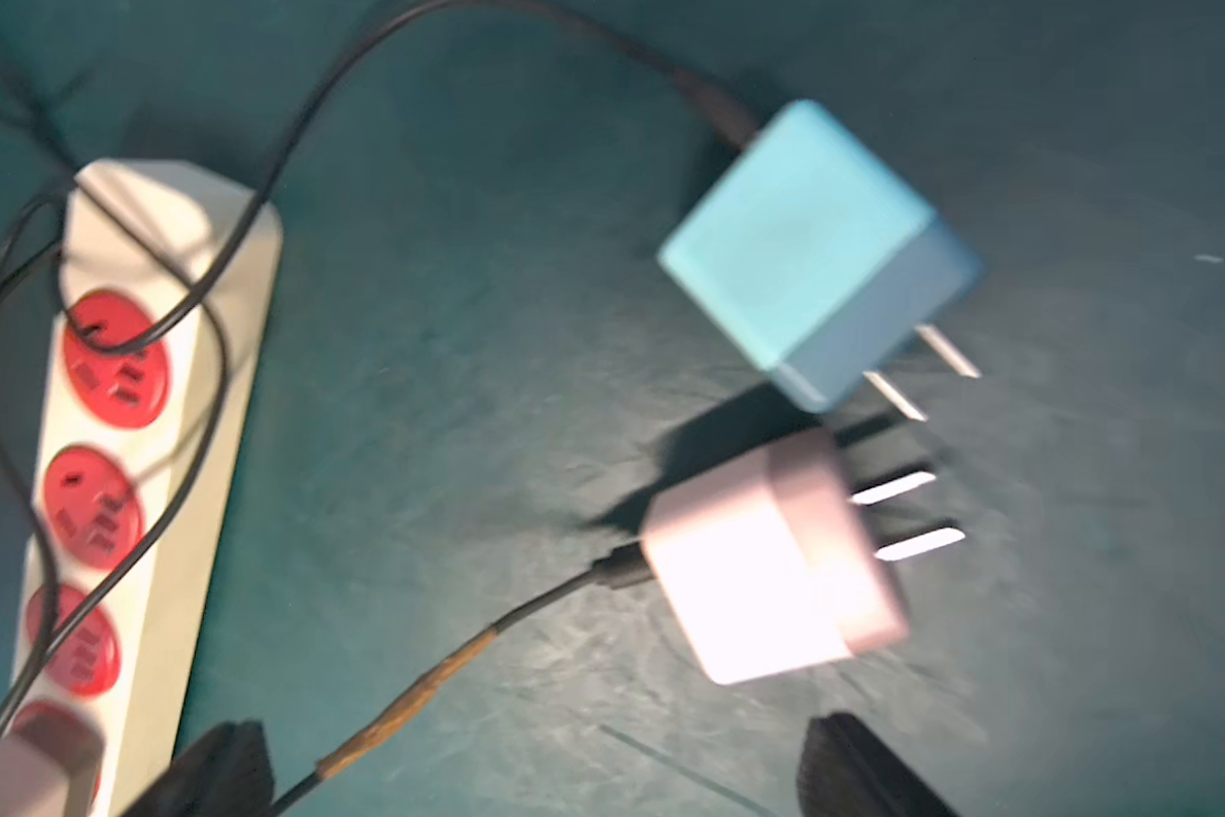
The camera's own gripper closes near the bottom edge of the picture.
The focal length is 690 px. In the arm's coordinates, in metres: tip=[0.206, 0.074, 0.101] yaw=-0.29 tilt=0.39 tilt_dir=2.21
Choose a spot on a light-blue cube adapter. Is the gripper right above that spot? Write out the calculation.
Light-blue cube adapter: pixel (810, 252)
Spot straight below the gripper: (636, 537)
Gap right in the picture ≈ 0.031 m
Gap up in the picture ≈ 0.063 m
Picture right, in the arm's axes = (cos(yaw), sin(yaw)) = (cos(-0.29), sin(-0.29)) = (0.958, -0.286)
Picture up, in the arm's axes = (-sin(yaw), cos(yaw)) = (0.286, 0.958)
Move = gap right × picture right + gap up × picture up = 0.031 × (0.958, -0.286) + 0.063 × (0.286, 0.958) = (0.048, 0.051) m
Goal = tip + move = (0.206, 0.074) + (0.048, 0.051) = (0.254, 0.125) m
Distance to move = √(0.048² + 0.051²) = 0.070 m
Lined up (within 0.02 m)? 0.070 ≥ 0.02, so no
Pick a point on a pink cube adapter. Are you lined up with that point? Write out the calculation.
Pink cube adapter: pixel (769, 572)
Spot straight below the gripper: (636, 537)
Gap right in the picture ≈ 0.029 m
Gap up in the picture ≈ -0.001 m
Picture right, in the arm's axes = (cos(yaw), sin(yaw)) = (cos(-0.29), sin(-0.29)) = (0.958, -0.286)
Picture up, in the arm's axes = (-sin(yaw), cos(yaw)) = (0.286, 0.958)
Move = gap right × picture right + gap up × picture up = 0.029 × (0.958, -0.286) + (-0.001) × (0.286, 0.958) = (0.027, -0.009) m
Goal = tip + move = (0.206, 0.074) + (0.027, -0.009) = (0.233, 0.065) m
Distance to move = √(0.027² + (-0.009)²) = 0.028 m
Lined up (within 0.02 m)? 0.028 ≥ 0.02, so no
